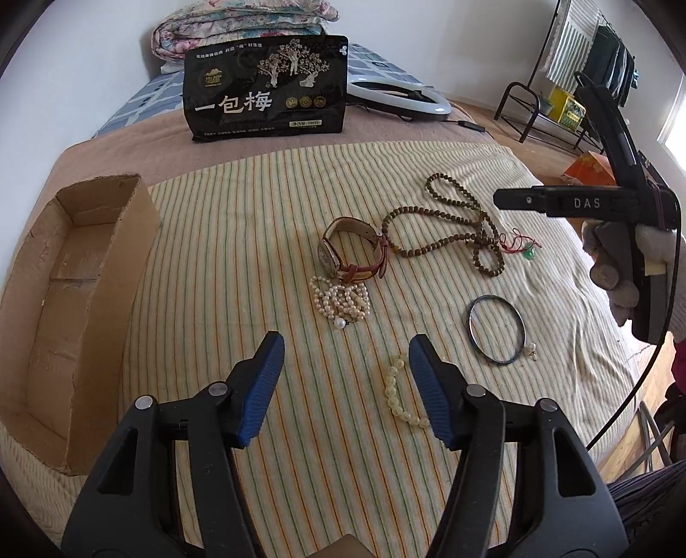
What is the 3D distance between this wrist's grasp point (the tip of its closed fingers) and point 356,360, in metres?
0.06

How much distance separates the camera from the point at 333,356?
18.2 centimetres

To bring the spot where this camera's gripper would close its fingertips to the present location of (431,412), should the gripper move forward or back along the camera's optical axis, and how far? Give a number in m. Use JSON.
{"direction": "back", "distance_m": 0.053}

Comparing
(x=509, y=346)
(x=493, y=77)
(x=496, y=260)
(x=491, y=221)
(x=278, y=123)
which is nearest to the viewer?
(x=509, y=346)

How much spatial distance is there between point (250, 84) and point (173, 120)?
0.21 m

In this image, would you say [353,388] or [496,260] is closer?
[353,388]

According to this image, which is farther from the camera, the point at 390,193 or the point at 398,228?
the point at 390,193

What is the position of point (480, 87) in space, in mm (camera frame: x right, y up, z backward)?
(1048, 1404, -1459)

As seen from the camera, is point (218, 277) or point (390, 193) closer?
point (218, 277)

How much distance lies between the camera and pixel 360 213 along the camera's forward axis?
26.1 centimetres

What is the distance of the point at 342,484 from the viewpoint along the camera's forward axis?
0.13 m

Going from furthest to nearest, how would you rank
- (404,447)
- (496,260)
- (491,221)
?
(491,221) > (496,260) > (404,447)

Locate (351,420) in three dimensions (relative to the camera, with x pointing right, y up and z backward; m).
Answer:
(0.005, -0.100, -0.158)

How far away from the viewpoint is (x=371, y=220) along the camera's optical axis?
0.843 feet

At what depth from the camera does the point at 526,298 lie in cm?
23.2

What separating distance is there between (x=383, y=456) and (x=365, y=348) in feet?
0.27

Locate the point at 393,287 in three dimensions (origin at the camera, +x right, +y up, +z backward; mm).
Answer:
(42, -14, -220)

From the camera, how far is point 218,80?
263 mm

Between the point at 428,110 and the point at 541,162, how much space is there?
1.45 metres

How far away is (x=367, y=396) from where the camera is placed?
0.554ft

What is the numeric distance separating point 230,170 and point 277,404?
0.26 metres

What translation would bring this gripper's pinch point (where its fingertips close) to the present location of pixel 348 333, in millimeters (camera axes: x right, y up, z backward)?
(4, -11, -62)

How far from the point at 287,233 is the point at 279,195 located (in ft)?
0.18

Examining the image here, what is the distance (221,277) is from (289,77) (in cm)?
28.5

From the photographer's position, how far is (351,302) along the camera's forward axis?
0.20 m

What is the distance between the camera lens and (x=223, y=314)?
0.19m

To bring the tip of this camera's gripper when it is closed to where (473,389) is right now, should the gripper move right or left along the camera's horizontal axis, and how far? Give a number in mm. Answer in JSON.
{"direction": "right", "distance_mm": 41}
